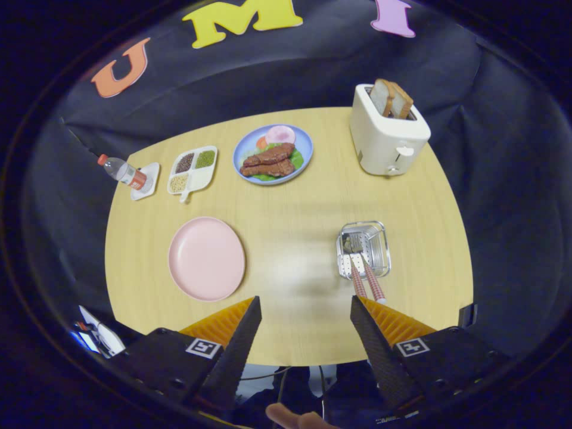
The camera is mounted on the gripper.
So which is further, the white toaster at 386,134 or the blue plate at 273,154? The blue plate
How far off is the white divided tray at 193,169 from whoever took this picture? 19.5 in
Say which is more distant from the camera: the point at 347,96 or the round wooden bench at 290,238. The point at 347,96
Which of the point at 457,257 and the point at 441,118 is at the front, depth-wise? The point at 457,257
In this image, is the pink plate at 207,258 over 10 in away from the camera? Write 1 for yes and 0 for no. 1
